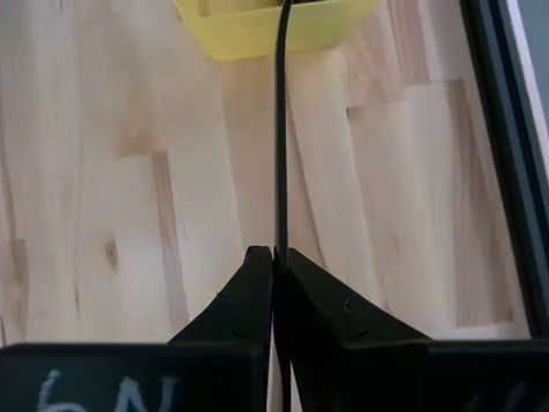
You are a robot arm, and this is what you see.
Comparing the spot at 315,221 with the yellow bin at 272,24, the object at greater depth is the spot at 315,221.
